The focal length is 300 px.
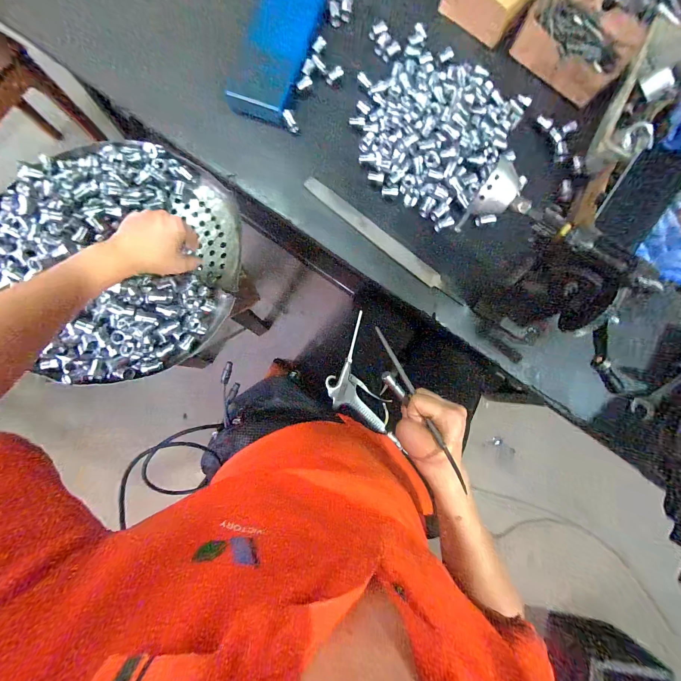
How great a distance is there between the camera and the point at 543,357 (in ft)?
1.449

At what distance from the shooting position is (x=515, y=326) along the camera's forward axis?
0.444 metres

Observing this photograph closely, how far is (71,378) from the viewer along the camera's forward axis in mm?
418

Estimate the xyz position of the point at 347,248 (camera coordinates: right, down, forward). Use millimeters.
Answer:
(10, -147, 477)

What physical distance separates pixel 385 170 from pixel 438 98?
5.64 inches

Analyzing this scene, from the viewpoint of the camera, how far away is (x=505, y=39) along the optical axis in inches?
19.76

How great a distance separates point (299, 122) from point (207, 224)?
0.725ft

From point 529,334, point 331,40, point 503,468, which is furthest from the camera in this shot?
point 503,468

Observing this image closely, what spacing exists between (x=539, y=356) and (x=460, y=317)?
0.128 metres

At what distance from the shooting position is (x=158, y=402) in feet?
3.101

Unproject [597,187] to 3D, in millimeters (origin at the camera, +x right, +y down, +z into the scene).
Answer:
(390, -232, 453)

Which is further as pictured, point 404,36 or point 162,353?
point 404,36

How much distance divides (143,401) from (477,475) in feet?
3.816

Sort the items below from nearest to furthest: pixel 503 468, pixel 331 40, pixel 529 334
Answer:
pixel 529 334 < pixel 331 40 < pixel 503 468

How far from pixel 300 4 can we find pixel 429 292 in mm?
517

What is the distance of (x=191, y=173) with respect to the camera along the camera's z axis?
1.649 ft

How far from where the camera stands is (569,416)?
455 millimetres

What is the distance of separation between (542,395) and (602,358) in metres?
0.135

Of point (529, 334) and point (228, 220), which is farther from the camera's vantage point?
point (228, 220)

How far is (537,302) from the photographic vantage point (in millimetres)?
426

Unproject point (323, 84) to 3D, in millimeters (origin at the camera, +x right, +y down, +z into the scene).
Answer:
(-26, -405, 474)

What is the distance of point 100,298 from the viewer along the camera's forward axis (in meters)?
0.387

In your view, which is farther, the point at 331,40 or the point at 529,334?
the point at 331,40
